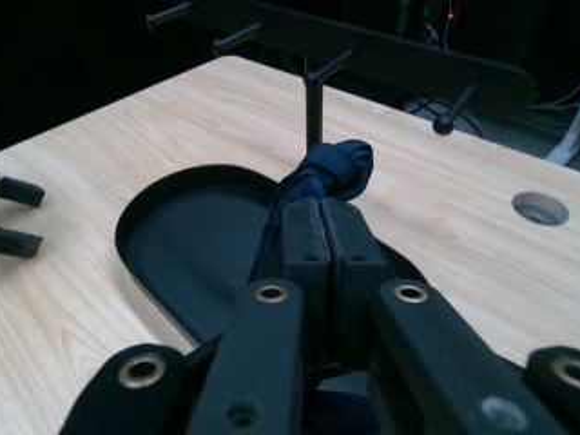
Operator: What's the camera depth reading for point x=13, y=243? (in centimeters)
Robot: 33.9
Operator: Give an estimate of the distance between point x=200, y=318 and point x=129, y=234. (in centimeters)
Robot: 11.9
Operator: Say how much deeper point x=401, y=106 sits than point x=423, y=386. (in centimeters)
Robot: 164.5
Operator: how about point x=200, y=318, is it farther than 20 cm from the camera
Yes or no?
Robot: yes
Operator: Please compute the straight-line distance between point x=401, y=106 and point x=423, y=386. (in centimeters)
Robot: 178.1
